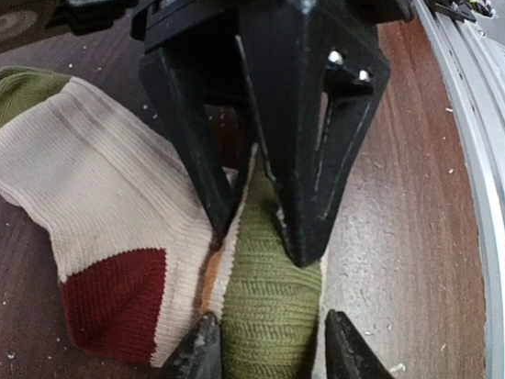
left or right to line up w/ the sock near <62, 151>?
I'm going with left.
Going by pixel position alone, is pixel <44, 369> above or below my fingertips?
In the photo, pixel <44, 369> is below the fingertips.
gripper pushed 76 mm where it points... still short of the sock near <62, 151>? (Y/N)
N
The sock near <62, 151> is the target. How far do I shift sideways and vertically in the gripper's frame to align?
Shift 102 mm to the left and 40 mm up.
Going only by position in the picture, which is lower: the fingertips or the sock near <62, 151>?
In the picture, the fingertips appear lower than the sock near <62, 151>.
